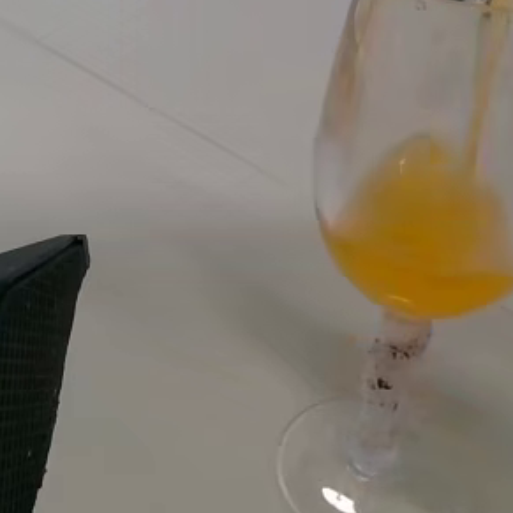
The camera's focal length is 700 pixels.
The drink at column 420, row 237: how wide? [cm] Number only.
4.3
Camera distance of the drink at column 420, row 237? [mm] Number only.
172
